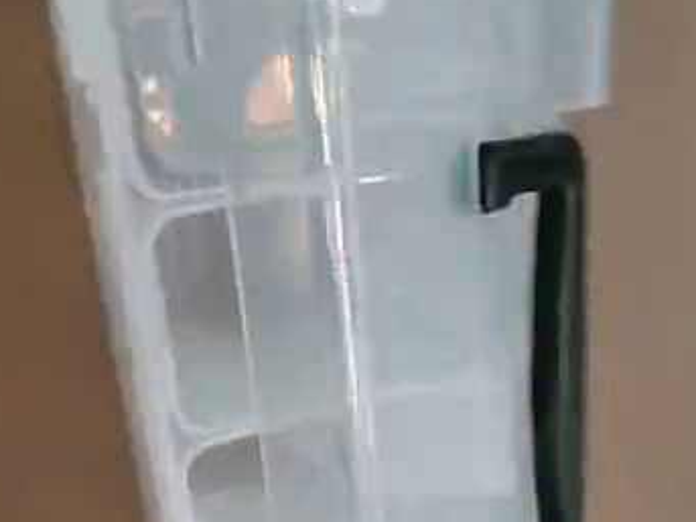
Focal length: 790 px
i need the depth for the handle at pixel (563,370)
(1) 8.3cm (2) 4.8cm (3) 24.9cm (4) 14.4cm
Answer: (3) 24.9cm
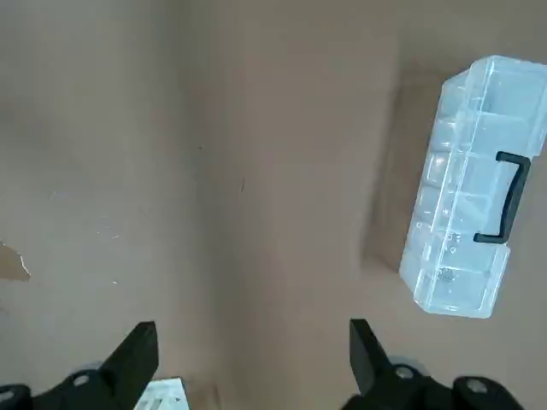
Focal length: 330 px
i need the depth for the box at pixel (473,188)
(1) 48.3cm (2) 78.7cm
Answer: (1) 48.3cm
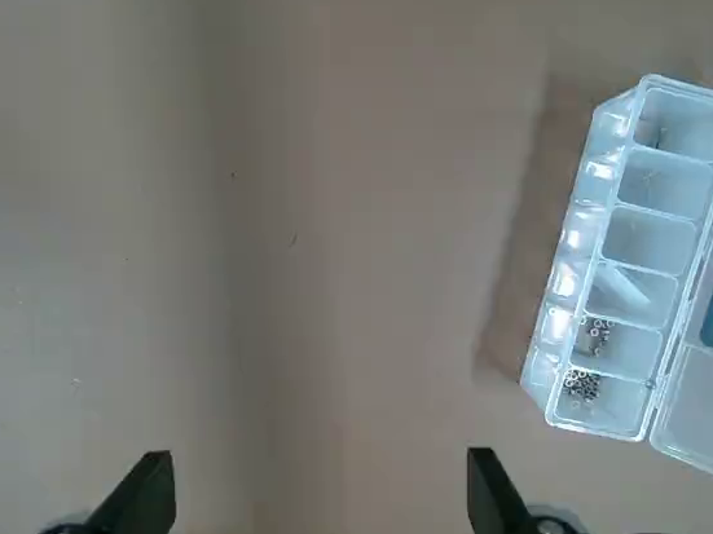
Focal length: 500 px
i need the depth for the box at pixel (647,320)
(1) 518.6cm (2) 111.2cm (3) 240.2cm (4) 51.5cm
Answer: (4) 51.5cm
